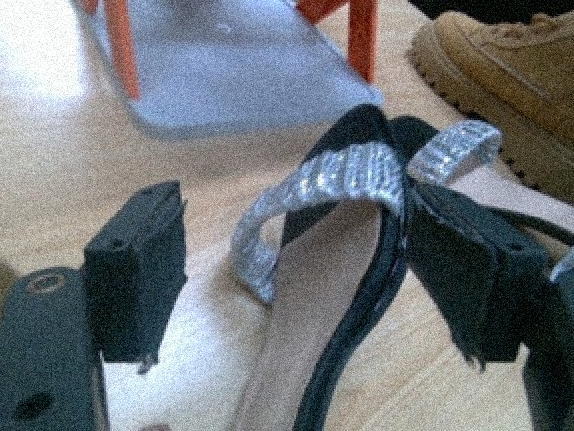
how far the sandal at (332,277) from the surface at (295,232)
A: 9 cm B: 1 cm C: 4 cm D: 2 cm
C
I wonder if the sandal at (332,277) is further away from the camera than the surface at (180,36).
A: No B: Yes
A
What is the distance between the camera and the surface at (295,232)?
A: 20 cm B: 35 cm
A
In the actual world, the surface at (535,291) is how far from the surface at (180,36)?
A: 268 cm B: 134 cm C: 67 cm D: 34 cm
D
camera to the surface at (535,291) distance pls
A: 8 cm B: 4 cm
A
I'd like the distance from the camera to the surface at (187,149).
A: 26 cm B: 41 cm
A
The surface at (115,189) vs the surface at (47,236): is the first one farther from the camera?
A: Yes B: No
A
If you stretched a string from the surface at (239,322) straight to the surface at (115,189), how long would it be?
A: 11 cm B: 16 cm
A
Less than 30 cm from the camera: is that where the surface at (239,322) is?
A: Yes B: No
A
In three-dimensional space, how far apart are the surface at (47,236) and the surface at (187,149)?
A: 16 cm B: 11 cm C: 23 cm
B
